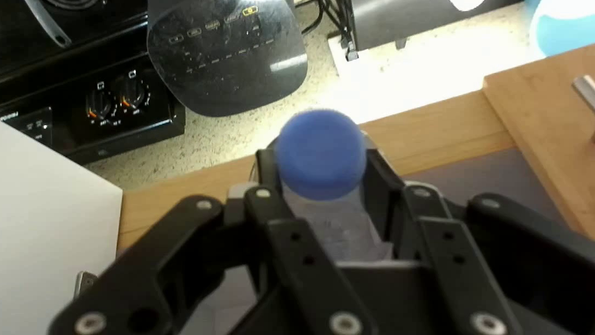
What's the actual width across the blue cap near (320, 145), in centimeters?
3 cm
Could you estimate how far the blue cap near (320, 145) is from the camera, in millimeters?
150 mm
